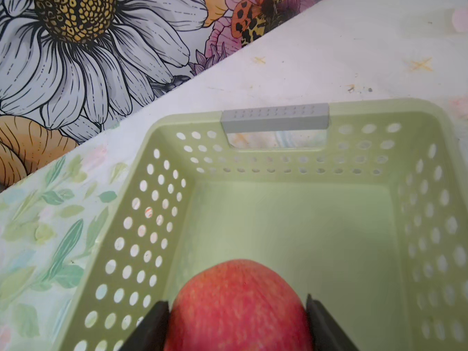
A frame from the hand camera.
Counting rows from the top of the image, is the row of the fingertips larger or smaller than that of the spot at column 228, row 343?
smaller
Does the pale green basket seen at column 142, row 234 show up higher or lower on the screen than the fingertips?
higher
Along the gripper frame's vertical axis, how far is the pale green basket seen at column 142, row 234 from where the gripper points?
down: 36 millimetres
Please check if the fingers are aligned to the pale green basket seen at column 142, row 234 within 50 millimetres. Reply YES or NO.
NO
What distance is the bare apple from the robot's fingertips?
approx. 24 millimetres
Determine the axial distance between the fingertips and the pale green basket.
approx. 88 millimetres
